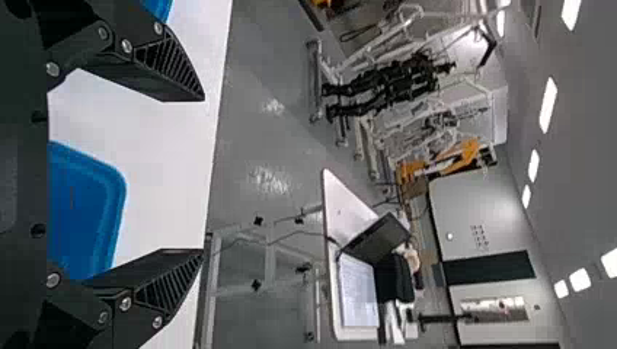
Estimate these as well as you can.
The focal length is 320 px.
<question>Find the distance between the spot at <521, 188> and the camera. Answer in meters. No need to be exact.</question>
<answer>I'd estimate 7.25 meters.</answer>
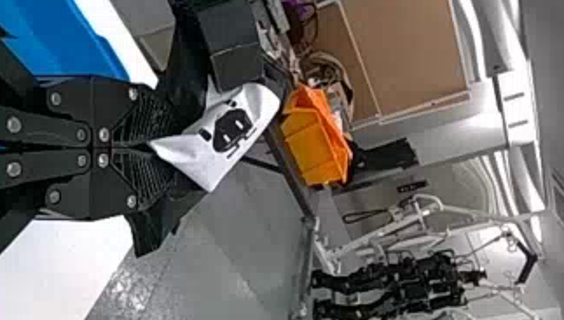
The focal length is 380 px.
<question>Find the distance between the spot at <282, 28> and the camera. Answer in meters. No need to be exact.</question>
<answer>I'd estimate 1.71 meters.</answer>
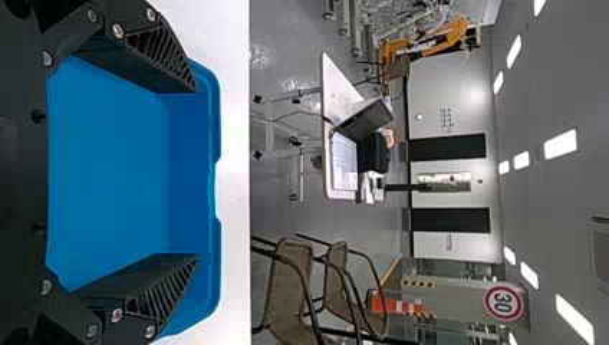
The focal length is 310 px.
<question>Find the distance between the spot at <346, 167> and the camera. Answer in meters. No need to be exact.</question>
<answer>I'd estimate 1.43 meters.</answer>
